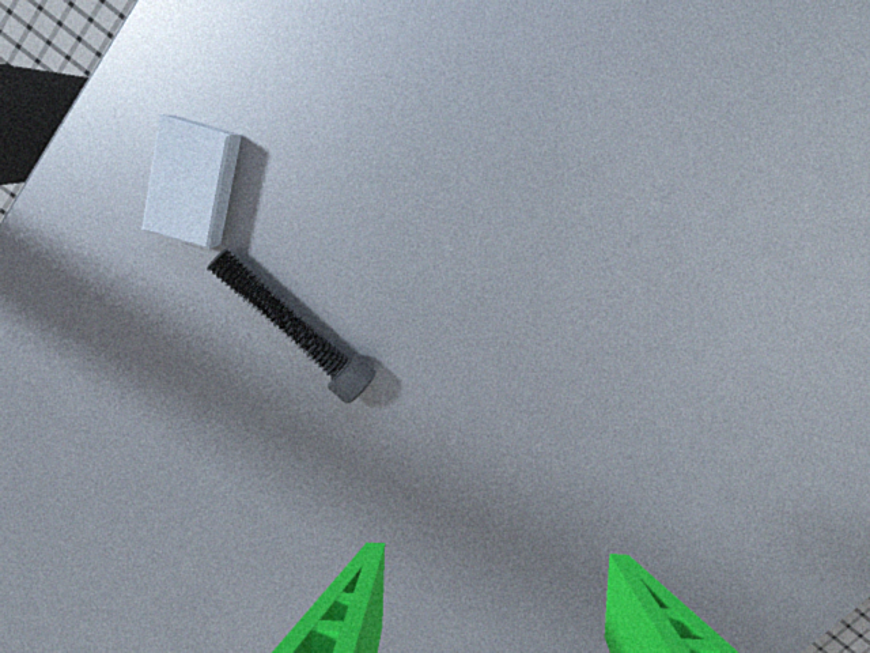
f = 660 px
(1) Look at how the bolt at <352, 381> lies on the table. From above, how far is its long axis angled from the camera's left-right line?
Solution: 44°
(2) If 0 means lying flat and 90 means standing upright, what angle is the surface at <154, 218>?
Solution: 0°
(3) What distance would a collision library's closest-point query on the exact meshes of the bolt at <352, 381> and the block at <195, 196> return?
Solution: 5mm
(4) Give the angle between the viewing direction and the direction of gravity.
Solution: 16°
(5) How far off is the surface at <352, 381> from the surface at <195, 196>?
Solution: 123mm
